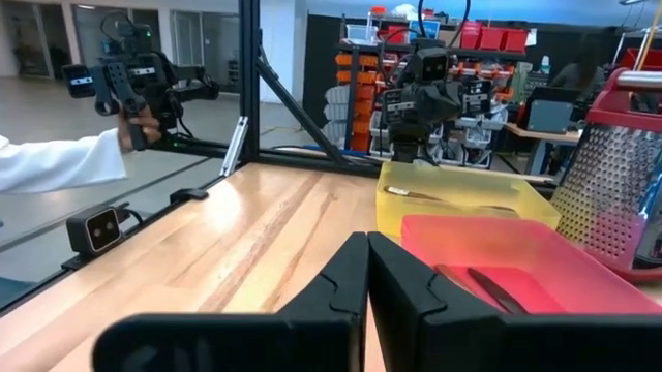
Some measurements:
From the camera, how far is the surface at <580, 44>?
Around 360.2 cm

How far from the camera would you say the surface at <576, 131> is?
Around 205.4 cm

Find which of the surface at <394, 225> and the surface at <488, 228> lies farther from the camera.
The surface at <394, 225>

